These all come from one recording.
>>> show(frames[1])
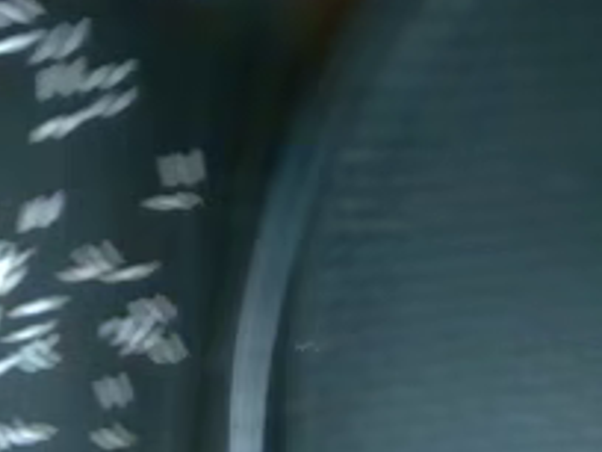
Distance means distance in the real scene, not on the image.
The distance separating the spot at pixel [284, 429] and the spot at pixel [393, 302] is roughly 1.5 inches.
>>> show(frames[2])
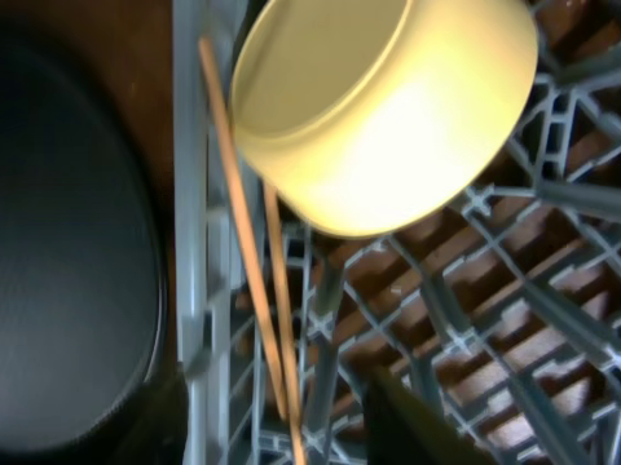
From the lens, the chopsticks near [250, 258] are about 8.1 inches away.
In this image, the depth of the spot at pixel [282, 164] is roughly 5.9 inches.
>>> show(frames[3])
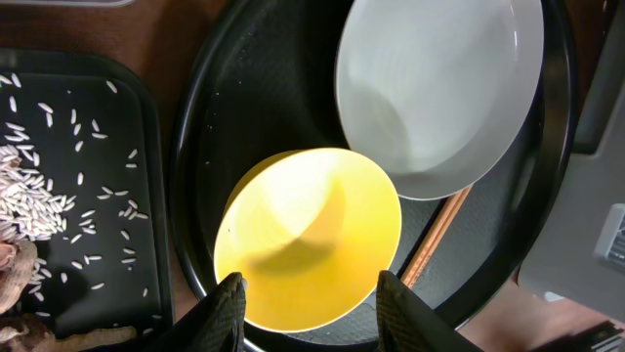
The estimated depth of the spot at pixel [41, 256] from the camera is 6.9 inches.
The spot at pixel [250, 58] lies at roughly 7.5 inches from the camera.
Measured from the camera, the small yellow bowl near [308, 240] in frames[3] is 9.3 inches away.
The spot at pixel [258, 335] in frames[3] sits 9.5 inches from the camera.
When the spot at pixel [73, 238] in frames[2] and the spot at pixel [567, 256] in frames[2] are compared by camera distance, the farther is the spot at pixel [73, 238] in frames[2].
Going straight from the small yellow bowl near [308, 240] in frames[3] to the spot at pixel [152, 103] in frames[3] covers 5.4 inches.
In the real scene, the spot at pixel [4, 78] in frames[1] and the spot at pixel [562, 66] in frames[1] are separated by 4.4 inches, point to point.
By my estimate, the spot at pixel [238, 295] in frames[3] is 3.5 inches from the camera.
